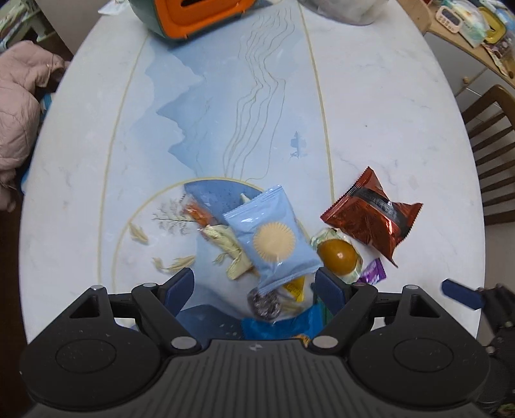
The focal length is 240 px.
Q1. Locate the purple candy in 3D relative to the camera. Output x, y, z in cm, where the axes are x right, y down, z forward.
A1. 14.4, 7.1, 26.0

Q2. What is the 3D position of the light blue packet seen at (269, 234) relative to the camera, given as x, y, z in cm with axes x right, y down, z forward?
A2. 1.2, 1.7, 20.8

